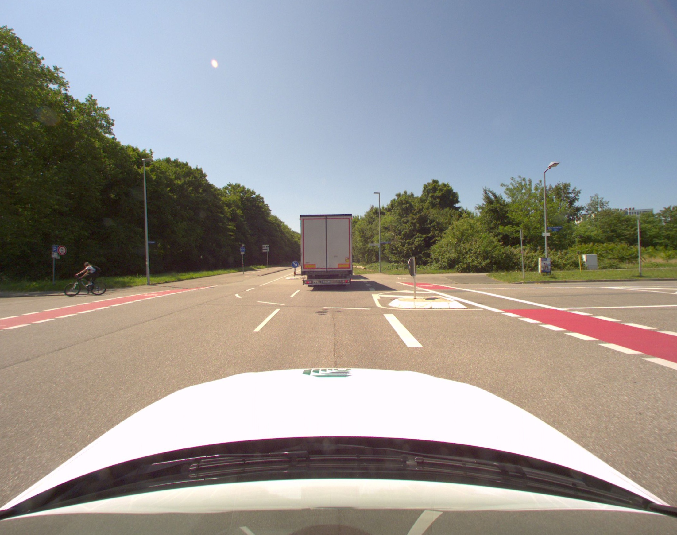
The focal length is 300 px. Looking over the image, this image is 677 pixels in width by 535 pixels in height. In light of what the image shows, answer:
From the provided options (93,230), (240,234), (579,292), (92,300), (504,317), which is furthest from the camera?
(240,234)

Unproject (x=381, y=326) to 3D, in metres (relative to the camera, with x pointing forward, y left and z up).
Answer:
(6.66, -0.92, -1.27)

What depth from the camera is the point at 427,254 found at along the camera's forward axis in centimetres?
3164

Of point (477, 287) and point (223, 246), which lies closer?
point (477, 287)

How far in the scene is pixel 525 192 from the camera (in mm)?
27267

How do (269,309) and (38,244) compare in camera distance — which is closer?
(269,309)

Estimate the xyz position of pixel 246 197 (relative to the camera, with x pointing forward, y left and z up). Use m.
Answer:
(64.23, 20.39, 15.30)

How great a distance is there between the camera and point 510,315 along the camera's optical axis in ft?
25.1

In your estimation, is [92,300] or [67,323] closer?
[67,323]

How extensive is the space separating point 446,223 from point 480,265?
45.2ft

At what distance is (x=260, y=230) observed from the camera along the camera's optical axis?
70328 millimetres

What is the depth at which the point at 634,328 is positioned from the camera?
620 centimetres

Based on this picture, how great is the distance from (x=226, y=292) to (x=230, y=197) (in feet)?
167

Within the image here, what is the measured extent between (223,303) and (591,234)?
86589 millimetres

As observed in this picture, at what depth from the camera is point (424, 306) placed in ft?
29.5

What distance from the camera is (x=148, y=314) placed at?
8623mm

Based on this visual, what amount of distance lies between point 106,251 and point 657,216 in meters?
112

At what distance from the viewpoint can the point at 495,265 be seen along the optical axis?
25245mm

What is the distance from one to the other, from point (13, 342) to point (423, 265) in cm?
2987

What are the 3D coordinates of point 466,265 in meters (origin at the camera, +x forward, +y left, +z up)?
(25.31, -10.53, 0.24)

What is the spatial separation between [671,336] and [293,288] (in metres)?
13.5

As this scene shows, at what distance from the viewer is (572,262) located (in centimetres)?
2459

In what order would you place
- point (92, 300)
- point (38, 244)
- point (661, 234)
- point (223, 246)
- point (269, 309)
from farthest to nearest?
point (661, 234) → point (223, 246) → point (38, 244) → point (92, 300) → point (269, 309)
